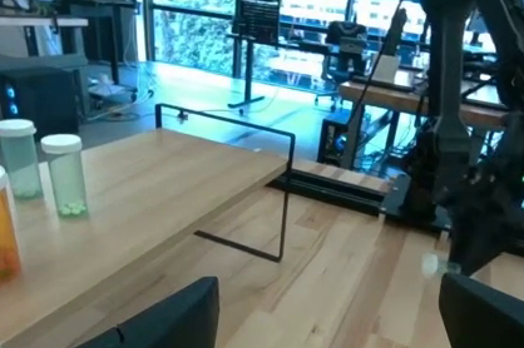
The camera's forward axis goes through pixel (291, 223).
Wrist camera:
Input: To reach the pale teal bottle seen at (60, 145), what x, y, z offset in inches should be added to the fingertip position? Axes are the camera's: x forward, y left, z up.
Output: (7.2, 7.0, 3.0)
